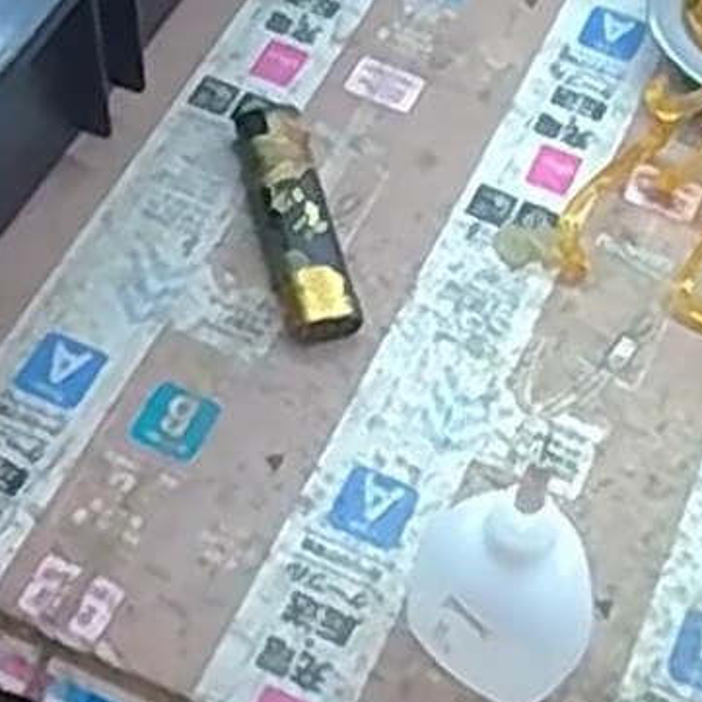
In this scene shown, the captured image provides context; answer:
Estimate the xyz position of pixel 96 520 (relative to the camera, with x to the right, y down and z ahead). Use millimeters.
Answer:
(-67, 44, 394)

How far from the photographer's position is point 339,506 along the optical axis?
1.300 feet

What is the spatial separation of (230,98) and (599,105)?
11.9 cm

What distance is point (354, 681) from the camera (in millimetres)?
374

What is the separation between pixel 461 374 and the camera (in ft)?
1.370

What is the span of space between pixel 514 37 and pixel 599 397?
135mm

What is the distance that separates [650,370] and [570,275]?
0.038 metres

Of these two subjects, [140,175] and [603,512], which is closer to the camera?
[603,512]

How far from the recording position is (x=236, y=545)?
15.40 inches

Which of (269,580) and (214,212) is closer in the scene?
(269,580)

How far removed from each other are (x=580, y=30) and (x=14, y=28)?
0.668ft

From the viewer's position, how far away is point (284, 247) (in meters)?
0.423

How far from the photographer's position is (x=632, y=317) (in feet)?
1.403

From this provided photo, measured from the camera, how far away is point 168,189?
17.53 inches

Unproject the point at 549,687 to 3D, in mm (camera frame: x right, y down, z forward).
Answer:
(48, 81, 358)

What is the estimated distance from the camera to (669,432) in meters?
0.409

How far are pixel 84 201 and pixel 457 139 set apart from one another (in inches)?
4.59

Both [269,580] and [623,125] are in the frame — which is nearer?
[269,580]

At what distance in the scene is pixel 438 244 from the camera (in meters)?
0.438

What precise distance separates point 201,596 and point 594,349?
131mm

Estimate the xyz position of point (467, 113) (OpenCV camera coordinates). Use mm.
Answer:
(37, -76, 464)
